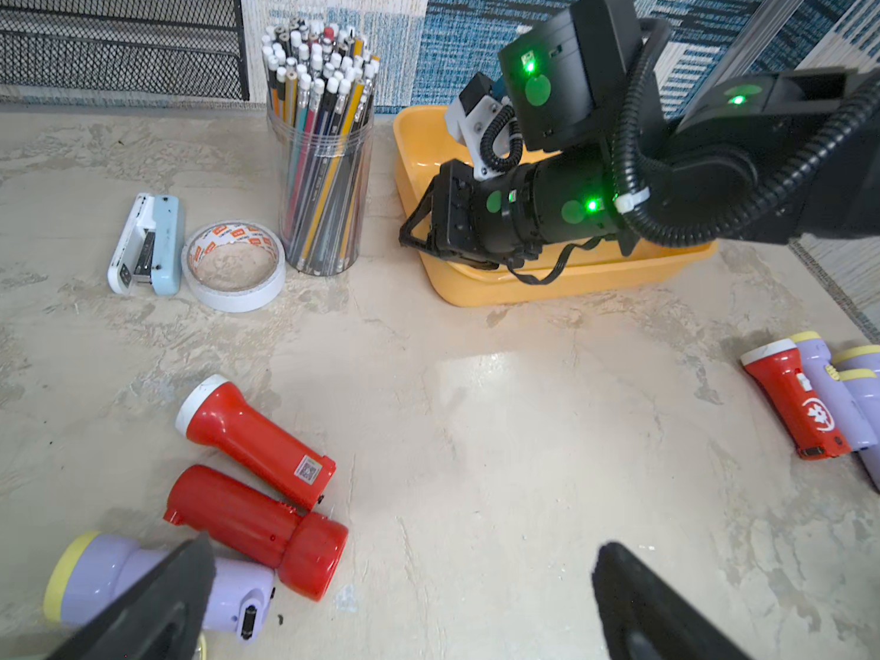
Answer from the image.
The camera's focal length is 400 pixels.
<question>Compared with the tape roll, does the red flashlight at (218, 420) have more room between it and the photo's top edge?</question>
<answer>Yes.</answer>
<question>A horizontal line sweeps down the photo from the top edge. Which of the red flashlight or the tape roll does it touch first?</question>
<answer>The tape roll.</answer>
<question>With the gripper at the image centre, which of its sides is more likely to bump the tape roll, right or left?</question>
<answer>Left.</answer>
